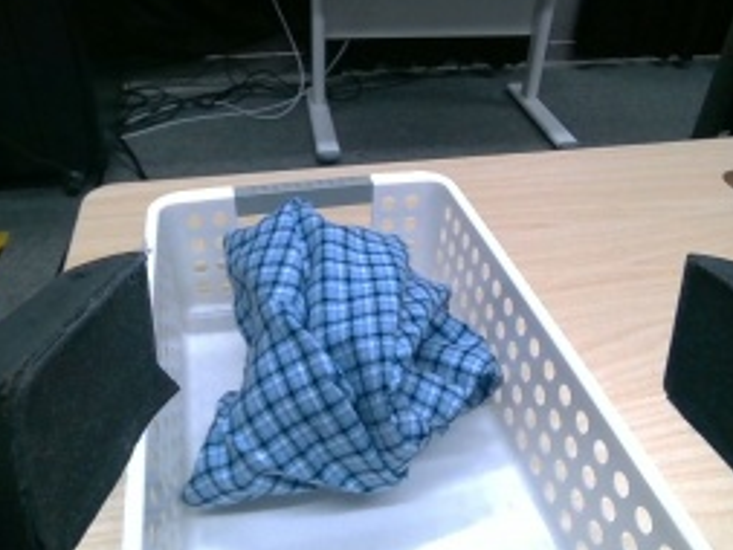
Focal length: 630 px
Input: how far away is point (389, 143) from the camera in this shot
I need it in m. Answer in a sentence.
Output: Point (389, 143) is at a depth of 1.96 m.
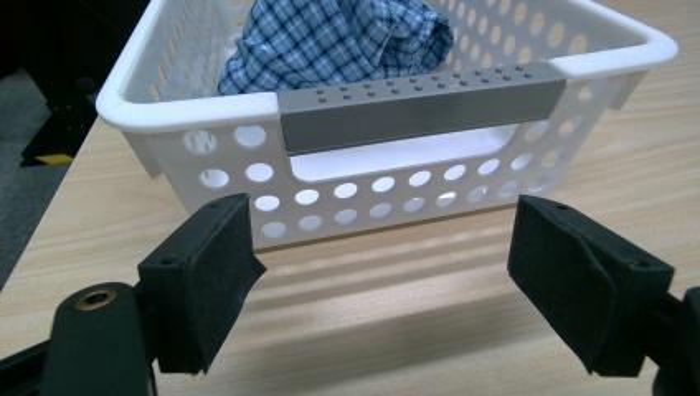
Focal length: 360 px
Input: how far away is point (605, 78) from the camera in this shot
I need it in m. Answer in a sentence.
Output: Point (605, 78) is at a depth of 0.11 m.
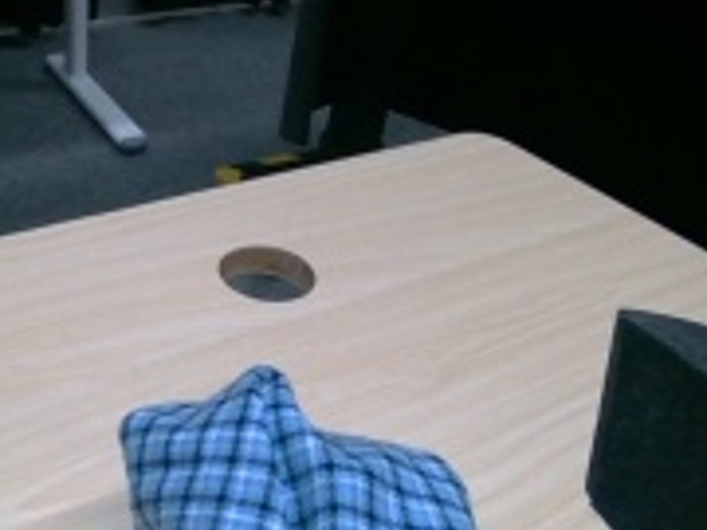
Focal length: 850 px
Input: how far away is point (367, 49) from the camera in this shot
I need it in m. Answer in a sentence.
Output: Point (367, 49) is at a depth of 1.44 m.
